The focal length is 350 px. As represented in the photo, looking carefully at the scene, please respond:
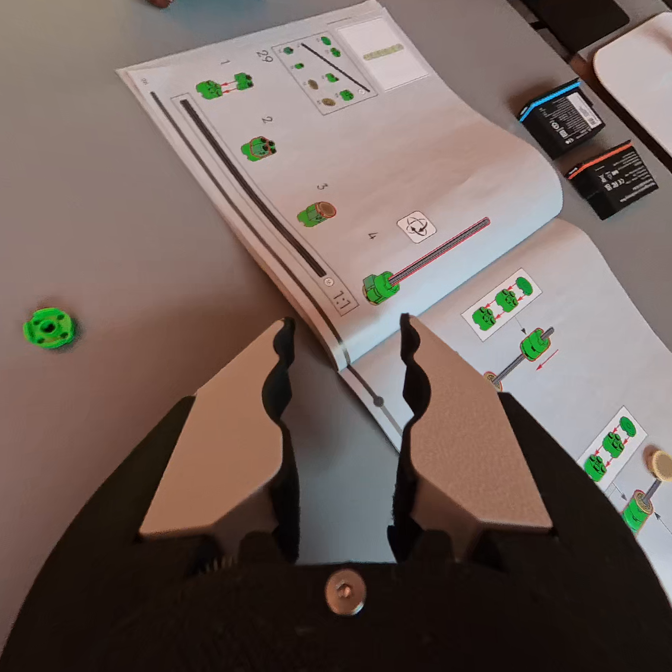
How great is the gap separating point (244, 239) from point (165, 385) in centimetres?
7.7

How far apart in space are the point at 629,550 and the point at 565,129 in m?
0.27

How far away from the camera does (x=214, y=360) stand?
155 mm

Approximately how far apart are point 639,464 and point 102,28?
1.212ft

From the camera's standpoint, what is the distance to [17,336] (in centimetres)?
14.5

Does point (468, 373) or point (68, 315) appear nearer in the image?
point (468, 373)

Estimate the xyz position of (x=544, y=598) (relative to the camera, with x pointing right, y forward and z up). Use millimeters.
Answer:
(30, 46, -37)

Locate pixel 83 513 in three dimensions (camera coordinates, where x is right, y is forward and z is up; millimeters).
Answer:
(-46, 66, -33)

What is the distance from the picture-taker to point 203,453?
0.08m

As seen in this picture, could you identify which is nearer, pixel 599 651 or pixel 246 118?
pixel 599 651

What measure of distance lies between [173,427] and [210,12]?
253 millimetres

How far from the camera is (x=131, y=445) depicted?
0.458ft

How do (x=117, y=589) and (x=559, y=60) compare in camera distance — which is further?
(x=559, y=60)

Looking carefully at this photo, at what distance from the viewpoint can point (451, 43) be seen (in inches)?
9.87

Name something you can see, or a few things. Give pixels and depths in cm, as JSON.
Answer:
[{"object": "grey bench", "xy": [94, 204], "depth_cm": 16.8}, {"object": "open instruction booklet", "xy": [386, 168], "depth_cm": 20.2}, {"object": "small round green plate", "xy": [49, 328], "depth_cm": 14.7}]

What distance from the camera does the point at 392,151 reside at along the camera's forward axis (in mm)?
208

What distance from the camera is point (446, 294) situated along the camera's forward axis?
0.606 feet

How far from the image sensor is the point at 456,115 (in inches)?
8.95
